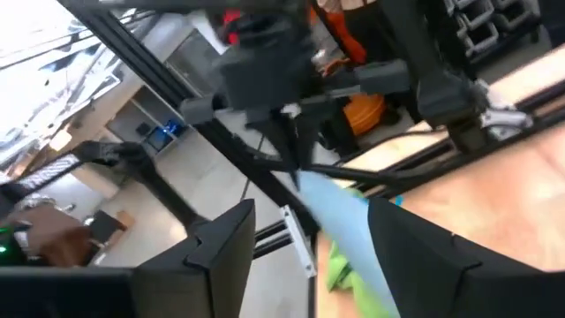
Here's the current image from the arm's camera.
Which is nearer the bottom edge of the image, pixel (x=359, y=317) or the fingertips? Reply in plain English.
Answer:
Pixel (x=359, y=317) is closer to the bottom edge than the fingertips.
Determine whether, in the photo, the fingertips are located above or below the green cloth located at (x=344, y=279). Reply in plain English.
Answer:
The fingertips appear above the green cloth located at (x=344, y=279) in the photo.
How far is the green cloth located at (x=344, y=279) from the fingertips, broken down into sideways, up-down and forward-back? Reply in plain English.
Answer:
9.2 centimeters right, 29.8 centimeters down and 28.2 centimeters forward from the fingertips.
